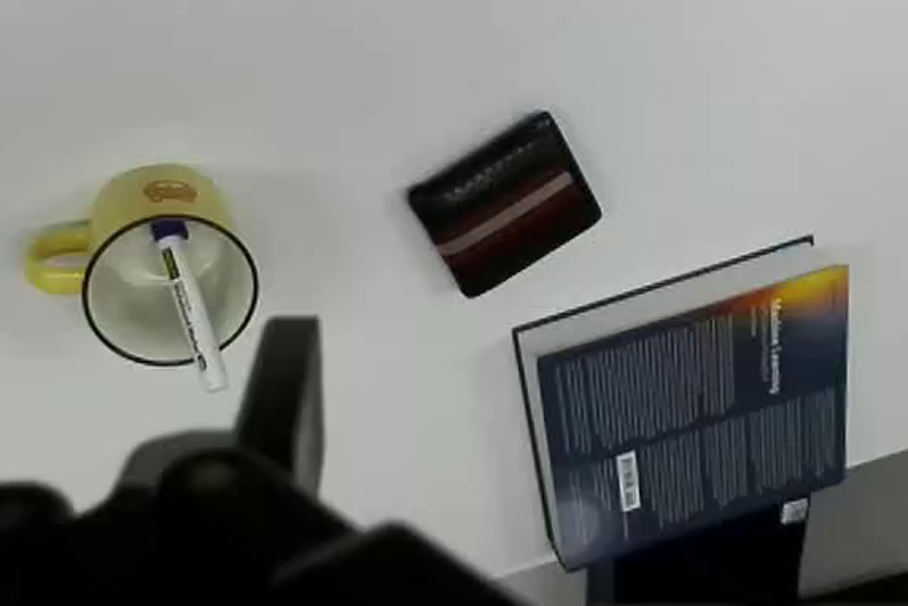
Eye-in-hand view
[request] Of the wallet located at x=504, y=207 and the book located at x=681, y=374, which is smaller once you account for perspective?
(A) the wallet
(B) the book
[reply] A
[request] Compared to the wallet located at x=504, y=207, does the marker located at x=172, y=236 lie to the left or the right in this wrist-camera image?
(A) right
(B) left
[reply] B
[request] in the frame, does the wallet located at x=504, y=207 sit left or right of the mug located at x=94, y=260?
(A) right
(B) left
[reply] A
[request] Looking from the book located at x=681, y=374 in the image, is the wallet located at x=504, y=207 up or down?
(A) down
(B) up
[reply] B
[request] In this image, would the mug located at x=94, y=260 be right or left of the book located at x=681, y=374?
(A) right
(B) left
[reply] B
[request] To head to the marker located at x=172, y=236, should the book located at x=681, y=374 move down or up in the image?
(A) down
(B) up
[reply] B
